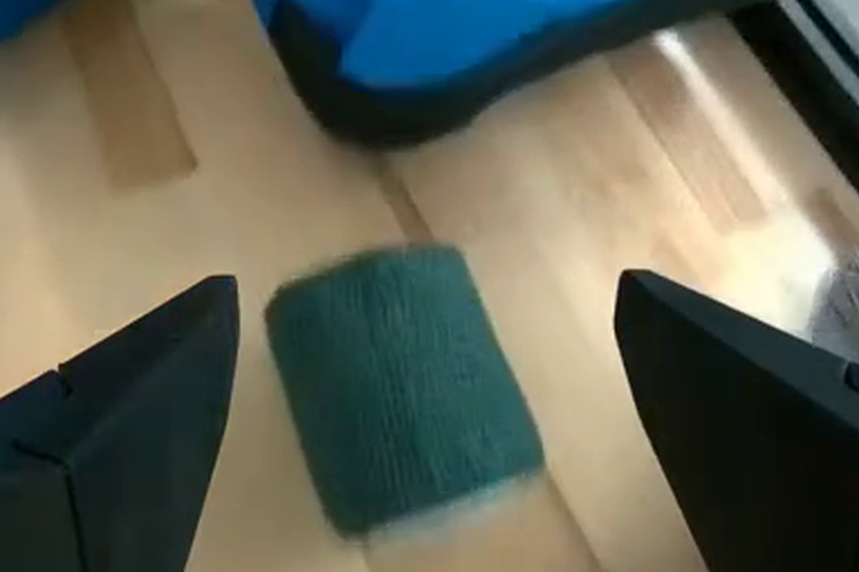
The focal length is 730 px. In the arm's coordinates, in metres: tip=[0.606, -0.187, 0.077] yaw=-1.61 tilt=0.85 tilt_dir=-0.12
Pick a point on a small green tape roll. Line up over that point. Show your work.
Small green tape roll: pixel (407, 386)
Spot straight below the gripper: (416, 377)
Gap right in the picture ≈ -0.002 m
Gap up in the picture ≈ -0.002 m
Picture right, in the arm's axes = (cos(yaw), sin(yaw)) = (cos(-1.61), sin(-1.61)) = (-0.039, -0.999)
Picture up, in the arm's axes = (-sin(yaw), cos(yaw)) = (0.999, -0.039)
Move = gap right × picture right + gap up × picture up = -0.002 × (-0.039, -0.999) + (-0.002) × (0.999, -0.039) = (-0.002, 0.002) m
New position = tip + move = (0.606, -0.187) + (-0.002, 0.002) = (0.604, -0.185) m
Distance to move = √((-0.002)² + 0.002²) = 0.003 m
Lined up before the move (within 0.02 m)? 0.003 < 0.02, so yes
